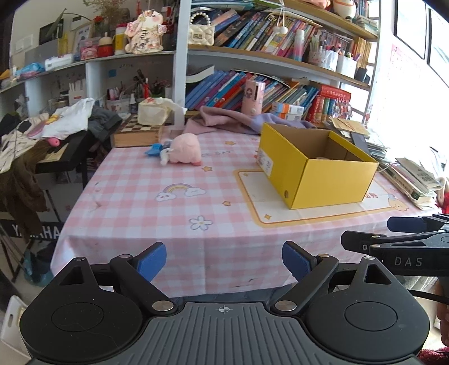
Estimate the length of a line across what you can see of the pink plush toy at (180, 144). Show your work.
Physical size: about 7.0 cm
Edges: (180, 134), (180, 162)
Apparent size = 162 - 134 = 28 px
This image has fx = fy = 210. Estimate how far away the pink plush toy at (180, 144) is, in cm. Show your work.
Depth = focal length * physical size / apparent size = 210 * 7.0 / 28 = 52.5 cm
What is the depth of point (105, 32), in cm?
55.6
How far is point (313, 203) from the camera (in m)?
0.427
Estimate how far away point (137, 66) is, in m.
0.859
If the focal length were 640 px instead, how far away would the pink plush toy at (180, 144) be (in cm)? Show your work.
Depth = focal length * physical size / apparent size = 640 * 7.0 / 28 = 160.0 cm
